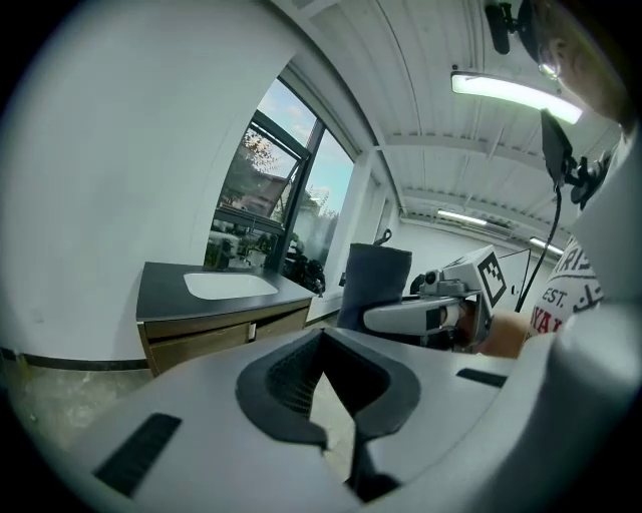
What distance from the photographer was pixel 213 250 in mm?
1141

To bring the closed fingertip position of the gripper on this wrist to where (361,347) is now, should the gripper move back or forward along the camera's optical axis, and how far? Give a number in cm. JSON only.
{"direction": "back", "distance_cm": 3.3}

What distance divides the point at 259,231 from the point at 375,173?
7.754ft

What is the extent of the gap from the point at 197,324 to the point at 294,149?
5.247 feet

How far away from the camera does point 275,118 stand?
1.106m

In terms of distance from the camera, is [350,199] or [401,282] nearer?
[401,282]

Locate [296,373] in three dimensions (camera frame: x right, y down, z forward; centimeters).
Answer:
(-1.4, 6.9, 7.4)

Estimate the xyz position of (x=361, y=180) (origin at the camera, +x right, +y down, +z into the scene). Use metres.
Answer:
(0.589, -1.080, 2.042)

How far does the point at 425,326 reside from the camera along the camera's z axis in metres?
0.121

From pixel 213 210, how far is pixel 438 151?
2971 mm

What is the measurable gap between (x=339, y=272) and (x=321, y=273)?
33.2 cm

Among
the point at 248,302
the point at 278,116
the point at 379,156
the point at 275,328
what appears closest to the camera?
the point at 248,302

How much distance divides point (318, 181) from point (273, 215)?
0.774 m

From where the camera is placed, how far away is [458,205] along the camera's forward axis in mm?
2549

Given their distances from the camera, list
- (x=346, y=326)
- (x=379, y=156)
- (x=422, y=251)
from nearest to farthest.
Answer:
(x=346, y=326) < (x=379, y=156) < (x=422, y=251)

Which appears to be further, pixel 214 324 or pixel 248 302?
pixel 248 302

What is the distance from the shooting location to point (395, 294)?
0.144 m

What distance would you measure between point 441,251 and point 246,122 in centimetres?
458.6

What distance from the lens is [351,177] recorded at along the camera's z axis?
2.126 metres

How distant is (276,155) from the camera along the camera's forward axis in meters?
1.260

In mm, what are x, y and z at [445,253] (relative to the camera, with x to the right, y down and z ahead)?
(3261, -19, 3315)

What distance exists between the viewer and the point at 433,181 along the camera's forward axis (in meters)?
2.527

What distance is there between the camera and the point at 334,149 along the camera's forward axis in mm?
1824

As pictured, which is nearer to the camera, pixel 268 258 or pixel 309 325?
pixel 268 258

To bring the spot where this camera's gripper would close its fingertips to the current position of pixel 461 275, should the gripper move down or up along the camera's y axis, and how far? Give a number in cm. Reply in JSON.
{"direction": "up", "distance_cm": 2.8}

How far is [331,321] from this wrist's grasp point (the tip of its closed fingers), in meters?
2.299

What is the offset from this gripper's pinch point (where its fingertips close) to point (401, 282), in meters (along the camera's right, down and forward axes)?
(0.075, -0.025, 0.035)
